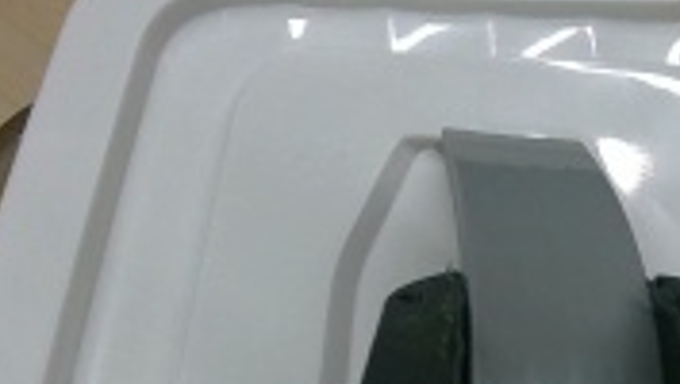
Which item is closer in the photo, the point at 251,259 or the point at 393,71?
the point at 251,259

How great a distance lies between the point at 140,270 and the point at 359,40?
6.5cm

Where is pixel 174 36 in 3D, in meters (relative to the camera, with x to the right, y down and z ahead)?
(-0.032, -0.031, 0.181)

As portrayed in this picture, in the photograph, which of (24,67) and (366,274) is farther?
(24,67)

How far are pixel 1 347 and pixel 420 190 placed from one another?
0.073 m

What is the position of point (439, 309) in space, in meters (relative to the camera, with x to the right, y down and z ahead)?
(0.011, 0.013, 0.089)

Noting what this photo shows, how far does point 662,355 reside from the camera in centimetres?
8.4

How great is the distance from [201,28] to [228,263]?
5.6 cm

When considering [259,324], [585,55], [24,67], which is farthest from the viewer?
[24,67]

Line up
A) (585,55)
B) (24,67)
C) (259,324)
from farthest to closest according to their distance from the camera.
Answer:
(24,67) → (585,55) → (259,324)

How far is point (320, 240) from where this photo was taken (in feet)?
0.498

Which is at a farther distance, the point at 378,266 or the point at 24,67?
the point at 24,67

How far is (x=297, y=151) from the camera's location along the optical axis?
0.166 metres

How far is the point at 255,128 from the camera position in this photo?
170 mm

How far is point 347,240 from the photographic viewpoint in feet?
0.496

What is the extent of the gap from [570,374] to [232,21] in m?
0.121

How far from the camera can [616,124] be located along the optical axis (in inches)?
6.31

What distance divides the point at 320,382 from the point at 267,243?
0.030 m

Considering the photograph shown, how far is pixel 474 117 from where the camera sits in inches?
6.51

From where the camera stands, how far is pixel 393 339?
83mm

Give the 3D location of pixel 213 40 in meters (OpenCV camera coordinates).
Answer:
(-0.024, -0.030, 0.180)

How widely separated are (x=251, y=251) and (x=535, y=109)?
0.062 metres

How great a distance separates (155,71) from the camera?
177mm
